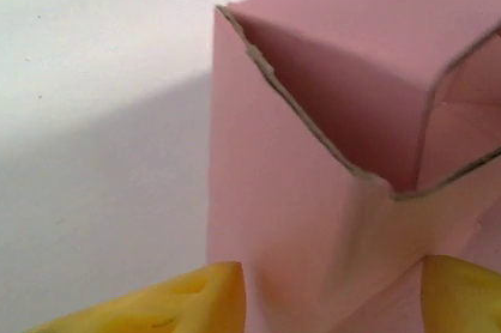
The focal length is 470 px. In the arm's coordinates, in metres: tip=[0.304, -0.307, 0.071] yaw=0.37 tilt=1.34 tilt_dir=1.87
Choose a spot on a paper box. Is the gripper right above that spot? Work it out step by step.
Paper box: at (385, 85)
Spot straight below the gripper: (326, 284)
Gap right in the image ≈ -0.004 m
Gap up in the image ≈ 0.009 m
Image right, in the arm's axes = (cos(yaw), sin(yaw)) = (cos(0.37), sin(0.37)) = (0.932, 0.362)
Image up, in the arm's axes = (-sin(yaw), cos(yaw)) = (-0.362, 0.932)
Move = gap right × image right + gap up × image up = -0.004 × (0.932, 0.362) + 0.009 × (-0.362, 0.932) = (-0.007, 0.007) m
Target = tip + move = (0.304, -0.307) + (-0.007, 0.007) = (0.297, -0.300) m
Distance to move = √((-0.007)² + 0.007²) = 0.010 m
Lined up (within 0.02 m)? 0.010 < 0.02, so yes
